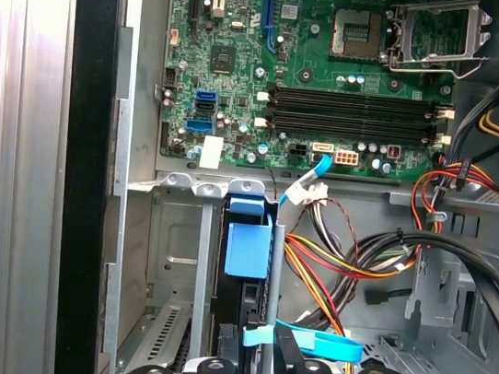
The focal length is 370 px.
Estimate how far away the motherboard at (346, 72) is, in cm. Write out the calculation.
Physical size ≈ 24.3 cm
Edge pixels: (166, 61), (454, 80)
Apparent size = √((454 - 166)² + (80 - 61)²) = 289 px
Distance from the camera = focal length · physical size / apparent size = 370 · 24.3 / 289 = 31.1 cm
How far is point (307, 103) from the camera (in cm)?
30.3
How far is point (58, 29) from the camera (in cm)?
32.8
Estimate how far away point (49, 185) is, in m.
0.341
